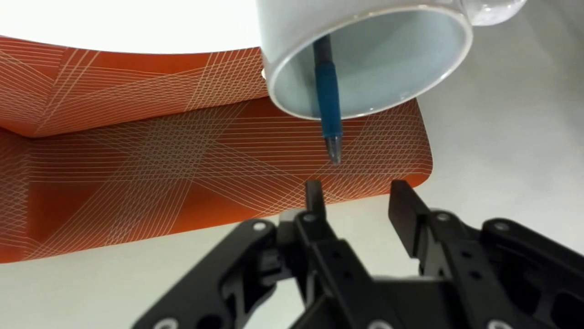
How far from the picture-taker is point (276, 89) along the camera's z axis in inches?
6.00

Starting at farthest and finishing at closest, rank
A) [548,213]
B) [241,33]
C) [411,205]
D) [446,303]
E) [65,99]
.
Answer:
[548,213]
[65,99]
[241,33]
[411,205]
[446,303]

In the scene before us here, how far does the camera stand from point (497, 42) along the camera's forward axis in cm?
111.6

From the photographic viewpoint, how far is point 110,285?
1066 millimetres

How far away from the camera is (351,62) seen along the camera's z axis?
0.652ft

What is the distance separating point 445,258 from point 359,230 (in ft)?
3.167

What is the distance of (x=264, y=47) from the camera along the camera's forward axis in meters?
0.146

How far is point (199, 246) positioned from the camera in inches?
42.21

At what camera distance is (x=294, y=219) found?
0.126 m

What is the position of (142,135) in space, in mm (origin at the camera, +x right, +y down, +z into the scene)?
(-429, -83, 941)

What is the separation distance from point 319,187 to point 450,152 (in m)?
1.027

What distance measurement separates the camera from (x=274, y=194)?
926 mm

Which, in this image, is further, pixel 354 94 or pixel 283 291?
pixel 283 291

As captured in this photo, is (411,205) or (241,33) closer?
(411,205)

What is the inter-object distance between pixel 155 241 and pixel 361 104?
1.040 meters

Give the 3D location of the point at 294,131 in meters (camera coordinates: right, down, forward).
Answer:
(0.001, -0.096, 0.949)

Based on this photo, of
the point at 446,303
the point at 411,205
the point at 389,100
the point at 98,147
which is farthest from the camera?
the point at 98,147

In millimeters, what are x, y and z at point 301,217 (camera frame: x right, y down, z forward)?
(3, 19, 126)

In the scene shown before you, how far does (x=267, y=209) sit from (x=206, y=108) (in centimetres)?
33.3

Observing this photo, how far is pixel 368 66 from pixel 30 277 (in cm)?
130.0

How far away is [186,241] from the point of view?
3.522ft

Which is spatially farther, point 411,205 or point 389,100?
point 389,100

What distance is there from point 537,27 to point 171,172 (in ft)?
4.154
